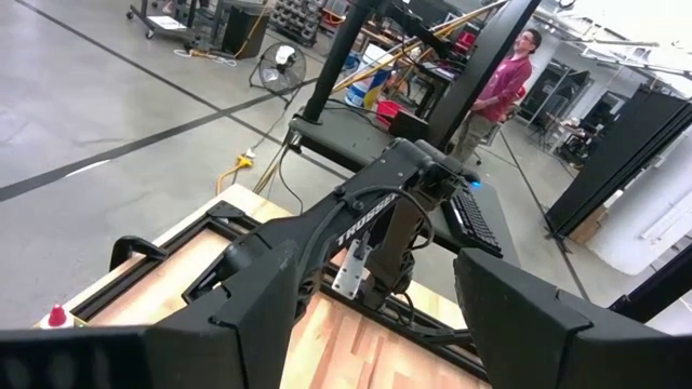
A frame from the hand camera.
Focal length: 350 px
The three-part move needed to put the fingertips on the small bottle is 12.5 inches to the left, 7.5 inches down and 8.0 inches forward.
